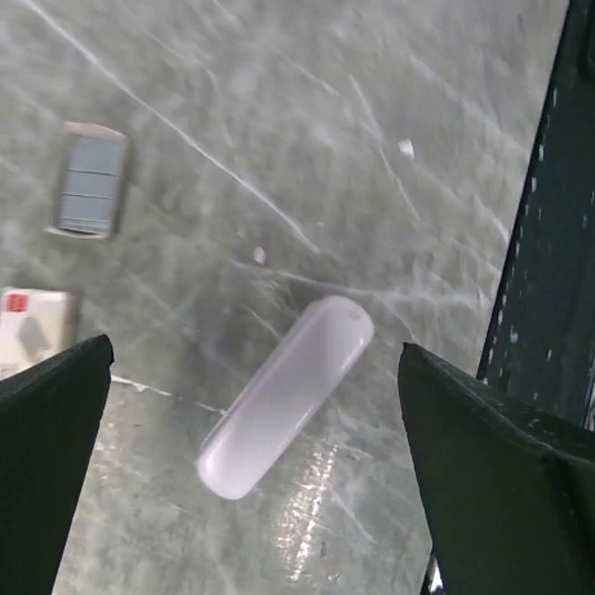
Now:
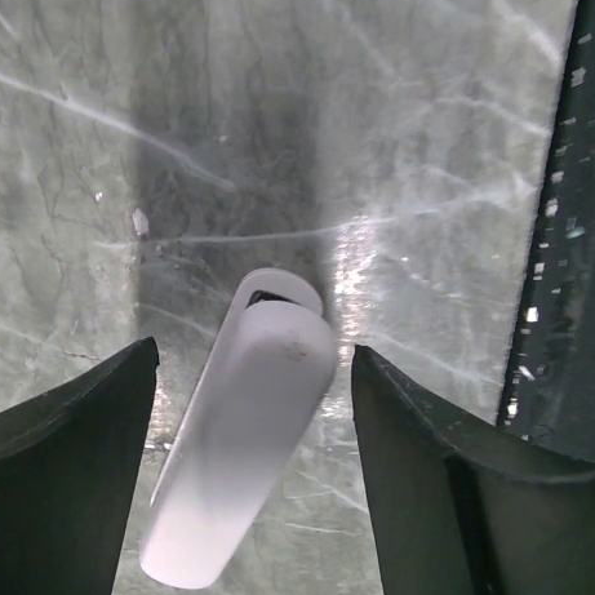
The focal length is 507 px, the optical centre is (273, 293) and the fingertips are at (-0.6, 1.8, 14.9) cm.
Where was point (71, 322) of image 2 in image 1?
[194, 303]
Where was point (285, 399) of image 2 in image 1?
[341, 346]
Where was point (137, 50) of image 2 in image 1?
[288, 169]
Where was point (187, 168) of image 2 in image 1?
[296, 234]
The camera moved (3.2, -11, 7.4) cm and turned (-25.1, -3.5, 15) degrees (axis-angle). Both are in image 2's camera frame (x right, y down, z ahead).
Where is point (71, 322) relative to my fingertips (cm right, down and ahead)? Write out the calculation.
In image 1: (194, 303)
Lens distortion: small
Corrected for the turn = (194, 303) rotated by (25.1, 3.5, -15) degrees = (195, 90)
Shift in y = 90 - 322 = -232 px
Pixels from centre = 90 - 293 = -203 px
Depth = (focal length * move down - pixels from centre * move ahead) / shift = (507 * (-11) - (-203) * 7.4) / (-232) = (-5577 - (-1502.2)) / (-232) = -4074.8 / (-232) = 17.6 cm
Right of the camera = (x - centre x) * depth / focal length = (71 - 273) * 17.6 / 507 = -7.0 cm
Down from the camera = (y - centre y) * depth / focal length = (322 - 293) * 17.6 / 507 = 1.0 cm
From the fingertips = (right, down, depth) - fingertips = (-7.0, 1.0, 17.6) - (-0.6, 1.8, 14.9) = (-6.4, -0.8, 2.7) cm
Between the fingers? no
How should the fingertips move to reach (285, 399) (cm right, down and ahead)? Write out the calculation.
In image 1: (341, 346)
Lens distortion: small
Corrected for the turn = (341, 346) rotated by (25.1, 3.5, -15) degrees = (360, 93)
Shift in y = 93 - 399 = -306 px
Pixels from centre = 93 - 293 = -200 px
Depth = (focal length * move down - pixels from centre * move ahead) / shift = (507 * (-11) - (-200) * 7.4) / (-306) = (-5577 - (-1480)) / (-306) = -4097 / (-306) = 13.4 cm
Right of the camera = (x - centre x) * depth / focal length = (285 - 273) * 13.4 / 507 = 0.3 cm
Down from the camera = (y - centre y) * depth / focal length = (399 - 293) * 13.4 / 507 = 2.8 cm
From the fingertips = (right, down, depth) - fingertips = (0.3, 2.8, 13.4) - (-0.6, 1.8, 14.9) = (0.9, 1.0, -1.5) cm
Between the fingers? yes
